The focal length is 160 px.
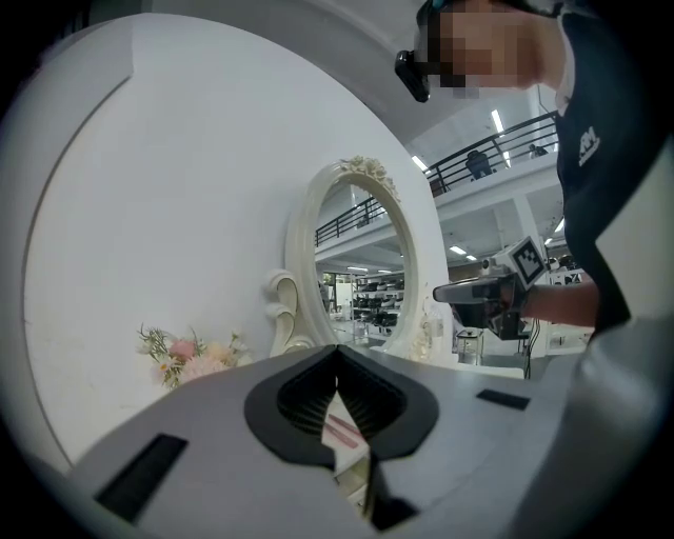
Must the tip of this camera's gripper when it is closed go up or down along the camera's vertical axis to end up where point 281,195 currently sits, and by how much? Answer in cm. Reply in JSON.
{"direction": "up", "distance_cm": 22.1}

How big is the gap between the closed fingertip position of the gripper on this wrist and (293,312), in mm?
200

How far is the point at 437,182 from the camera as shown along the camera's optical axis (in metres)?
2.967

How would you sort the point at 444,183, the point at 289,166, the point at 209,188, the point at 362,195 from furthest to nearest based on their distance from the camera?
the point at 444,183 → the point at 362,195 → the point at 289,166 → the point at 209,188

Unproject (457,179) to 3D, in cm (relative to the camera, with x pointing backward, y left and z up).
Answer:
(-281.3, -275.2, 203.3)

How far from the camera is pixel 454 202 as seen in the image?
8.324 feet

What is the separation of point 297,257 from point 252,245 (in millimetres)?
90

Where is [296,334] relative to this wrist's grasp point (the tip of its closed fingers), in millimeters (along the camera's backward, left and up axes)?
(-179, 85, -73)

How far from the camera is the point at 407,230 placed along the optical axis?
0.616 metres

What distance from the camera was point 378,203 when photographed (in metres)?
0.601

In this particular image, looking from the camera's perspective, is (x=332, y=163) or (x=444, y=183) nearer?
(x=332, y=163)

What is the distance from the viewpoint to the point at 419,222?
2.509 ft

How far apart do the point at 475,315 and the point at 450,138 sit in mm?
5798

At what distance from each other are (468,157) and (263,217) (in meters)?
4.558

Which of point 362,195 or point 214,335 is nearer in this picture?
point 214,335

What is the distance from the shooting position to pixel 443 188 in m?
2.810

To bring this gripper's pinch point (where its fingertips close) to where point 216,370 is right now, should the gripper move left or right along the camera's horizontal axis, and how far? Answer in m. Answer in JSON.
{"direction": "left", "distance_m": 0.150}

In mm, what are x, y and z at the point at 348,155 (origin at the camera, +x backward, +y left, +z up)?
(-513, -43, 420)

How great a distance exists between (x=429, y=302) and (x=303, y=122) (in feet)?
2.753

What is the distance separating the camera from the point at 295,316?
29.1 cm

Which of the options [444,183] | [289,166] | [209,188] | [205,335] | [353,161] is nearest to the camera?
[205,335]

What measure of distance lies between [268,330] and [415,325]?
523mm

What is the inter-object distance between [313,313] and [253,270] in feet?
0.464

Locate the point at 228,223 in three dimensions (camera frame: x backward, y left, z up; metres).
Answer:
(-0.262, 0.206, 0.086)

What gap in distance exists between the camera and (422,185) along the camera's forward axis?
102.8 cm

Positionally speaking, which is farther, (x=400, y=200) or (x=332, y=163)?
(x=400, y=200)

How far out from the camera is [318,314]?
1.025 feet
